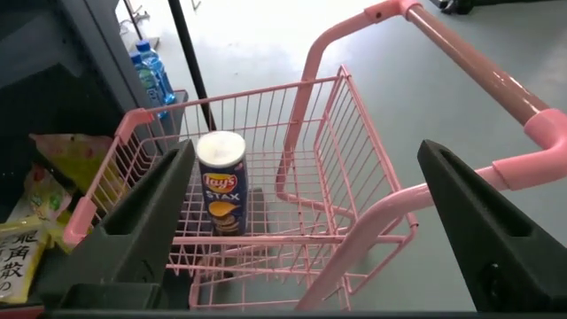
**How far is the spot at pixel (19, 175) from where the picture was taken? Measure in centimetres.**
66.7 centimetres

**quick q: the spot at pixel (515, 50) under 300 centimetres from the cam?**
yes

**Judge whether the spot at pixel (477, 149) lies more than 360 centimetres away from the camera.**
no

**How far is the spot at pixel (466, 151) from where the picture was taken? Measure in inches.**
57.0 inches

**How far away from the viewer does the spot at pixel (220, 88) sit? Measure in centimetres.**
192.5 centimetres

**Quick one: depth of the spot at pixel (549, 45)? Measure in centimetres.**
205.8 centimetres

